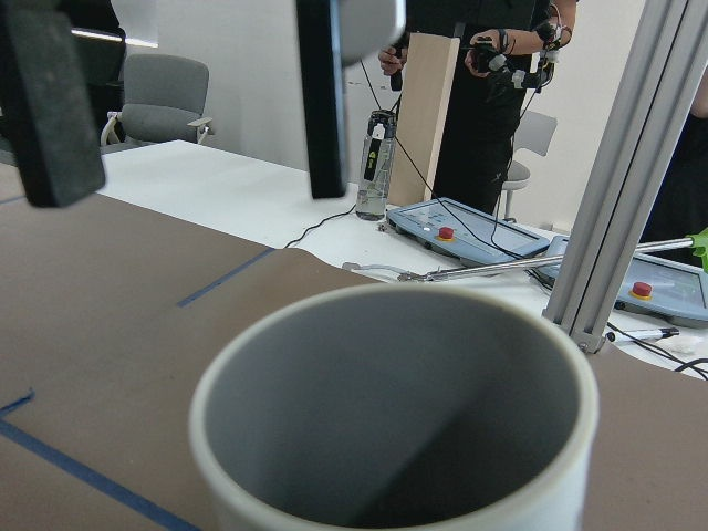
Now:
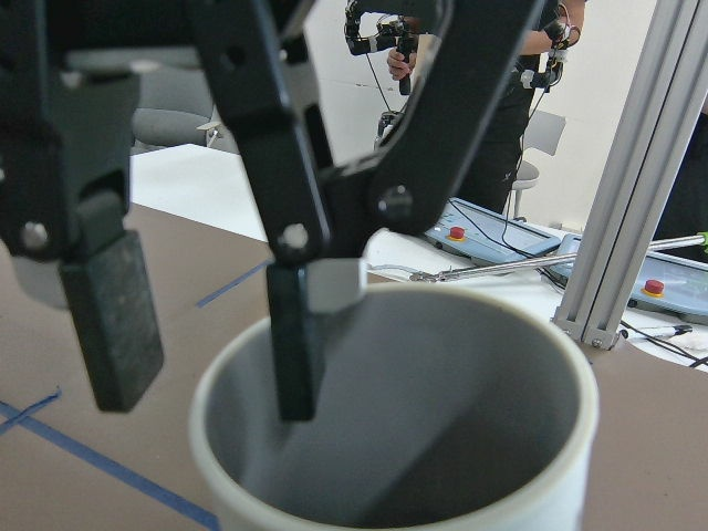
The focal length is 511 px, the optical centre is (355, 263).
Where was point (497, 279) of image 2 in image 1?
[485, 280]
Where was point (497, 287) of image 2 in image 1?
[486, 288]
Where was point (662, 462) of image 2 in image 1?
[646, 468]
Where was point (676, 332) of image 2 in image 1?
[663, 335]
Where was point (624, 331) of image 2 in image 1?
[611, 333]
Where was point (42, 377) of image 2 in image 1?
[15, 379]
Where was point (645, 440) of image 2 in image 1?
[630, 445]
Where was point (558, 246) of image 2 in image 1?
[547, 247]
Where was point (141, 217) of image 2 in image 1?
[122, 213]
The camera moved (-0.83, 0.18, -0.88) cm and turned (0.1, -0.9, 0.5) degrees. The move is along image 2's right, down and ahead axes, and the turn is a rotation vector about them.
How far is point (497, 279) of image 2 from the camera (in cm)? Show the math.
Same point in image 1: (485, 280)
Lens distortion: small
With the camera's turn undone = (485, 280) rotated by (-0.1, 0.9, -0.5) degrees = (494, 280)
Shift in x = 494 − 497 = -3 px, too small to triangulate
Depth ≈ 94.6 cm
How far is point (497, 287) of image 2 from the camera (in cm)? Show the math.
Same point in image 1: (486, 288)
Lens distortion: small
With the camera's turn undone = (486, 288) rotated by (-0.1, 0.9, -0.5) degrees = (495, 288)
Shift in x = 495 − 497 = -2 px, too small to triangulate
Depth ≈ 91.8 cm
